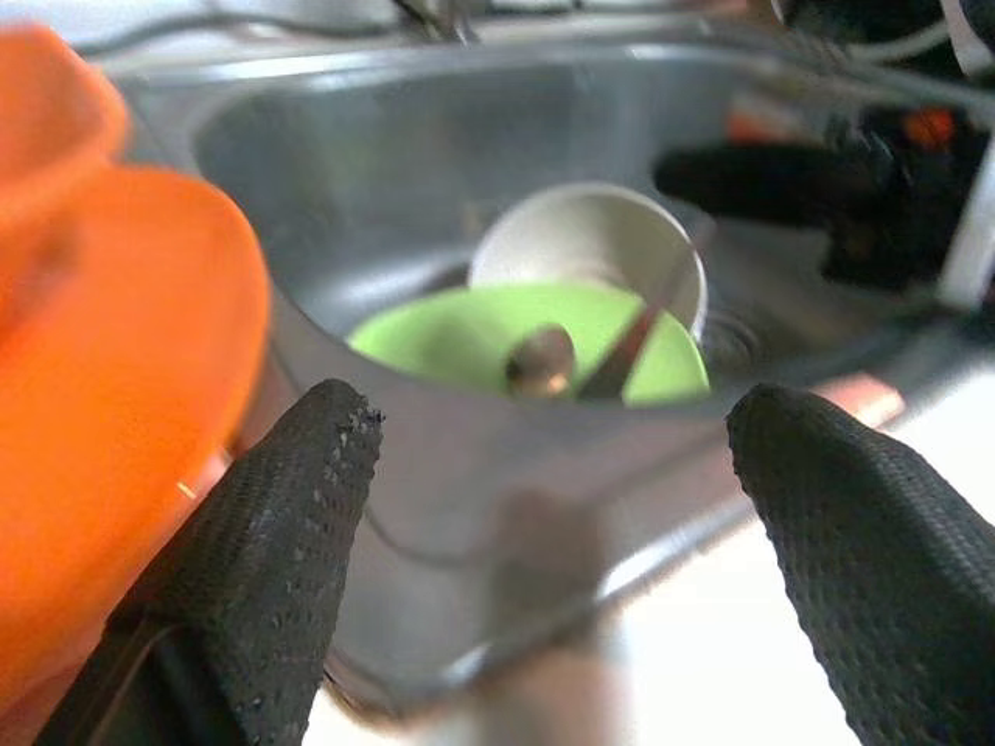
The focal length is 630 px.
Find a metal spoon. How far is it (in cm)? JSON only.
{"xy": [540, 364], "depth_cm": 39.6}
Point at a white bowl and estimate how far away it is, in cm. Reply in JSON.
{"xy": [588, 232], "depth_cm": 46.6}
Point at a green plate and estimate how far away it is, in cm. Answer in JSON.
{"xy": [454, 338], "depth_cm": 42.0}
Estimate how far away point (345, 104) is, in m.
0.425
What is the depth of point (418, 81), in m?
0.447
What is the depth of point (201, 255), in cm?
19.8
